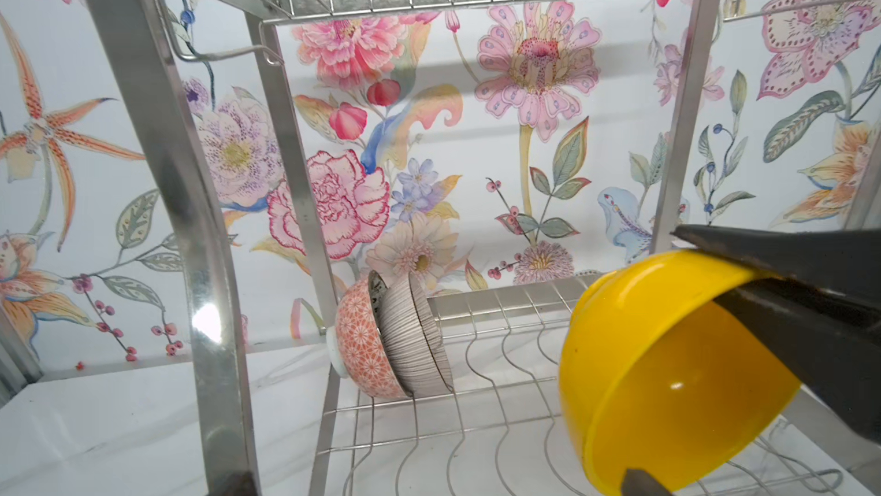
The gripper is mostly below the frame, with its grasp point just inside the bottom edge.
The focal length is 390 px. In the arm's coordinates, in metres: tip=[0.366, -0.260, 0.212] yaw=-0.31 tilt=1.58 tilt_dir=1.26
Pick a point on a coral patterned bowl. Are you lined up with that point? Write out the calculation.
Coral patterned bowl: at (365, 339)
Where the gripper would land if lowered vertically: below the picture
Offset right in the picture ≈ -0.067 m
Offset up in the picture ≈ 0.196 m
Picture right, in the arm's axes = (cos(yaw), sin(yaw)) = (cos(-0.31), sin(-0.31)) = (0.952, -0.305)
Picture up, in the arm's axes = (-sin(yaw), cos(yaw)) = (0.305, 0.952)
Move = offset right · picture right + offset up · picture up = -0.067 · (0.952, -0.305) + 0.196 · (0.305, 0.952) = (-0.004, 0.207) m
Goal = tip + move = (0.366, -0.260) + (-0.004, 0.207) = (0.362, -0.053) m
Length of the move = √((-0.004)² + 0.207²) = 0.207 m
Lined up (within 0.02 m)? 0.207 ≥ 0.02, so no
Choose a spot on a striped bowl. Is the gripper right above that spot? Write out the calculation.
Striped bowl: at (418, 339)
Where the gripper would land if lowered vertically: below the picture
Offset right in the picture ≈ -0.024 m
Offset up in the picture ≈ 0.195 m
Picture right, in the arm's axes = (cos(yaw), sin(yaw)) = (cos(-0.31), sin(-0.31)) = (0.952, -0.305)
Picture up, in the arm's axes = (-sin(yaw), cos(yaw)) = (0.305, 0.952)
Move = offset right · picture right + offset up · picture up = -0.024 · (0.952, -0.305) + 0.195 · (0.305, 0.952) = (0.037, 0.193) m
Goal = tip + move = (0.366, -0.260) + (0.037, 0.193) = (0.403, -0.067) m
Length of the move = √(0.037² + 0.193²) = 0.197 m
Lined up (within 0.02 m)? 0.197 ≥ 0.02, so no
